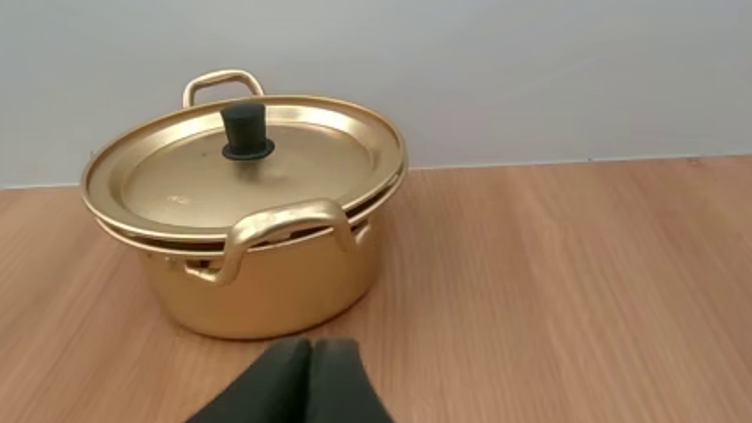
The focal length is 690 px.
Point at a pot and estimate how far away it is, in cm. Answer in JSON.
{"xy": [263, 275], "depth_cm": 31.8}
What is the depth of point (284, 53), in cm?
46.6
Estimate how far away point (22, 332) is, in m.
0.369
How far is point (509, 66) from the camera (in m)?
0.468
